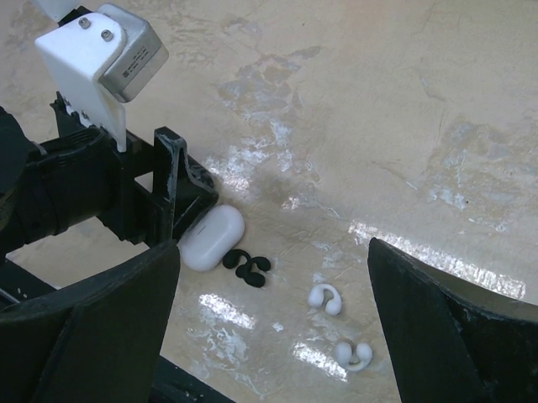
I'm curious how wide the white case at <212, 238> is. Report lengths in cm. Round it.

4 cm.

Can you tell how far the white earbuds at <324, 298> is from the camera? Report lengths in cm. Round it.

27 cm.

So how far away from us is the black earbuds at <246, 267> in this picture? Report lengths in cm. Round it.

29 cm.

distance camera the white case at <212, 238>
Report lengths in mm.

290 mm.

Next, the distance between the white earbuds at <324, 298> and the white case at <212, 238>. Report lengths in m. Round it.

0.11 m.

